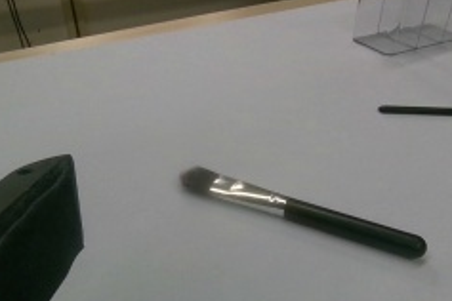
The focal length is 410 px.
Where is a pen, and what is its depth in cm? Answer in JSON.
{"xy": [390, 109], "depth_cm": 33.7}
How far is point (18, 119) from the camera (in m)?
0.328
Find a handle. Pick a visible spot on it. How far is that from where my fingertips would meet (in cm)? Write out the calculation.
Where the fingertips would meet: pixel (269, 167), depth ≈ 11.2 cm
Handle: pixel (344, 225), depth ≈ 22.3 cm
Ahead = object depth − fingertip depth = 22.3 − 11.2 = 11.1 cm
Right of the fingertips ≈ 5.1 cm
Down from the fingertips ≈ 3.8 cm
Total distance = √(ahead² + right² + down²) = √(11.1² + 5.1² + 3.8²) = 12.8 cm
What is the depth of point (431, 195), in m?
0.256
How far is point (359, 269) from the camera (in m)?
0.209
